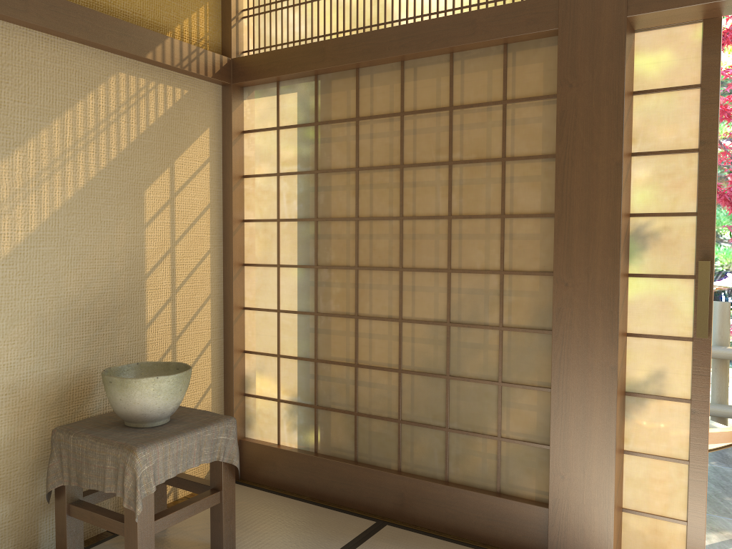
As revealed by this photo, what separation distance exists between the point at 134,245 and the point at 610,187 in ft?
7.12

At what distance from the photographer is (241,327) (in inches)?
142

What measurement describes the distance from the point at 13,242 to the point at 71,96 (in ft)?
2.28

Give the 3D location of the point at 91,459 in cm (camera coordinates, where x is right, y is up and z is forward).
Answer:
(-106, -71, 244)

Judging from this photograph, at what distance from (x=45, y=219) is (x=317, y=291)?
133 centimetres

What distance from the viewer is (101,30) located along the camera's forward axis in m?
2.80

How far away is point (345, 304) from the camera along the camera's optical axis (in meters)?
3.27

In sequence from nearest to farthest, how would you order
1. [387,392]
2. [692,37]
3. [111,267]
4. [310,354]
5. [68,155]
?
[692,37], [68,155], [111,267], [387,392], [310,354]

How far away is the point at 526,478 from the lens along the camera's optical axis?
2.80m

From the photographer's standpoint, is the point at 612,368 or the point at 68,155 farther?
the point at 68,155

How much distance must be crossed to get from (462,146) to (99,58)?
170cm

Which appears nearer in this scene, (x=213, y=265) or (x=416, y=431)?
(x=416, y=431)

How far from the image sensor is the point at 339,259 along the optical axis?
328 centimetres

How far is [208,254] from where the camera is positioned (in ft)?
11.4

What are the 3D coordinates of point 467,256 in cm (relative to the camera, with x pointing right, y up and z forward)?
(47, 8, 291)

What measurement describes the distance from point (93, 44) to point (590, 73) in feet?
6.98

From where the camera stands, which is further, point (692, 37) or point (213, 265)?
point (213, 265)

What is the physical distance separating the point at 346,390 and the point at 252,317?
725 mm

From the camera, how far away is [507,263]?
2.81m

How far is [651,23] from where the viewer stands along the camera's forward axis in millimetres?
2499

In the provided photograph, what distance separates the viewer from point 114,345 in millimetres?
2992

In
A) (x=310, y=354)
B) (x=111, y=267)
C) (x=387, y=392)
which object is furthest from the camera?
(x=310, y=354)

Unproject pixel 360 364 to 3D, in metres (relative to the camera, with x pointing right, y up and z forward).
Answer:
(-0.03, -0.46, 3.23)
